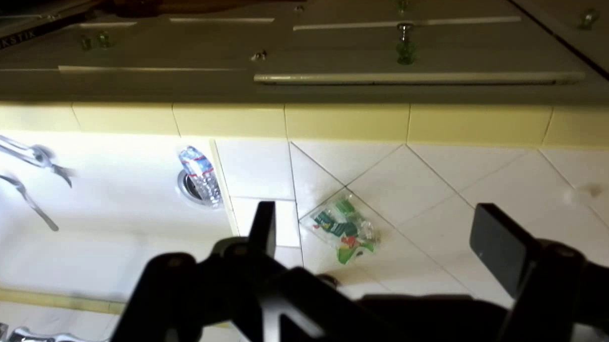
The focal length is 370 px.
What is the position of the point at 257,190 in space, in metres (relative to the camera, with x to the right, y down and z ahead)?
(-0.073, 0.030, 0.570)

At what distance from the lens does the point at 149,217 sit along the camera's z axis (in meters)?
0.908

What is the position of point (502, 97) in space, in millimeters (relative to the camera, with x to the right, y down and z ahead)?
(240, -88, 445)

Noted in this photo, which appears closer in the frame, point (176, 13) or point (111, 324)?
point (111, 324)

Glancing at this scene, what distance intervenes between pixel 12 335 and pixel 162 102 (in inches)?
26.70

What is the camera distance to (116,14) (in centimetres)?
111.2

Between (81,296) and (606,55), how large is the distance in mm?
1141

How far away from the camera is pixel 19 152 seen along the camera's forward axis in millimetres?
844

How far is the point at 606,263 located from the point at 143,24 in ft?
3.570

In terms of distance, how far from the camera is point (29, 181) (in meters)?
0.903

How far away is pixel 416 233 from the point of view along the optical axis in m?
0.559

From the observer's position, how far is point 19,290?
931 millimetres

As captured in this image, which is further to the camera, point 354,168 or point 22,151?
point 22,151

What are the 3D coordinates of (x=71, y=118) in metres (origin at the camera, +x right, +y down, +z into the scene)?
(-0.337, -0.076, 0.529)

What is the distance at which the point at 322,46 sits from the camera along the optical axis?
658 mm

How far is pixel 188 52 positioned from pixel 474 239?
0.686 metres

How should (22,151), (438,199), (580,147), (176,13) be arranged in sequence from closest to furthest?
1. (580,147)
2. (438,199)
3. (22,151)
4. (176,13)

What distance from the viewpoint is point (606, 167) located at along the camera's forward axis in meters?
0.443

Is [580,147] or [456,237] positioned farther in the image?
[456,237]

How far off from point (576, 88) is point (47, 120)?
28.68 inches

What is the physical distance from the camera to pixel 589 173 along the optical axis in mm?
451

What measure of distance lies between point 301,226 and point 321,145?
16.1 centimetres

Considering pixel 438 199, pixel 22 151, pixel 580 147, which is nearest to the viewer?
pixel 580 147
